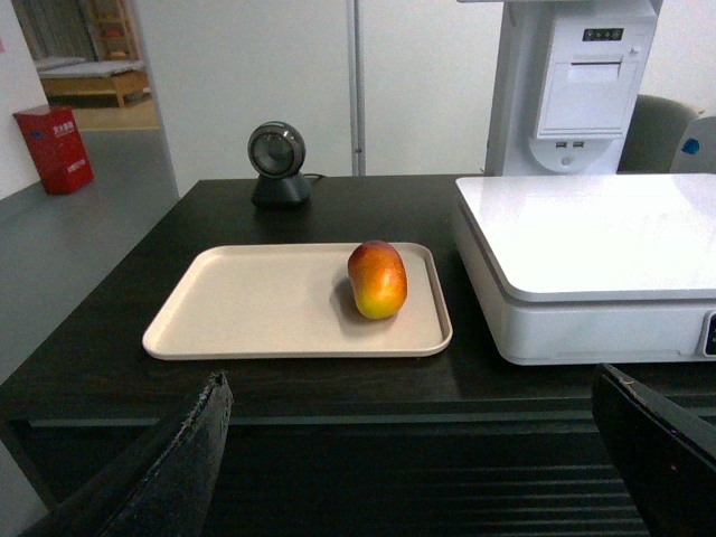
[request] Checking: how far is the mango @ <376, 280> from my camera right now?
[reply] 448 millimetres.
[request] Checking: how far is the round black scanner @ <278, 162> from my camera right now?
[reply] 727 millimetres.
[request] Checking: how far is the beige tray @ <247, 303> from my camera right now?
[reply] 503 millimetres.
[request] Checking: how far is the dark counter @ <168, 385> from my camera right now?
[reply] 401 millimetres.
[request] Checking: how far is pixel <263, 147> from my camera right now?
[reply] 717 millimetres.
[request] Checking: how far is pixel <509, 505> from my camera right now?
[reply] 433 millimetres.
